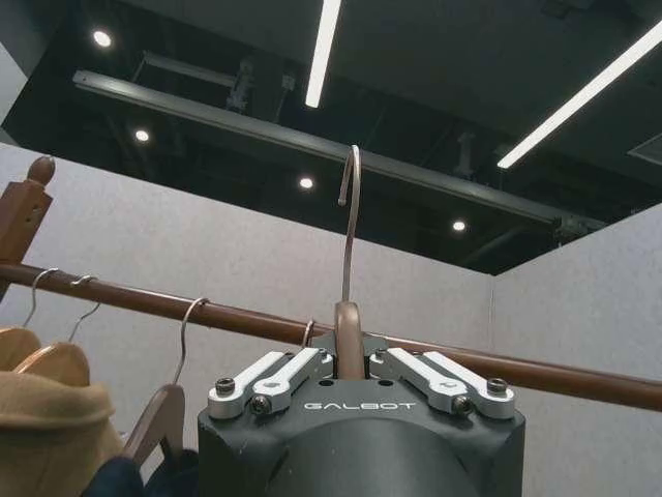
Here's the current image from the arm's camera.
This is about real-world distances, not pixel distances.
The distance from the point at (384, 207) to the point at (174, 164) is 187.6 centimetres.
The distance between the lens and the point at (126, 322) is 94.8 centimetres.
Looking at the point at (207, 238) and the point at (384, 207), the camera sits closer to the point at (207, 238).
The point at (208, 288) is at a depth of 101.2 centimetres.
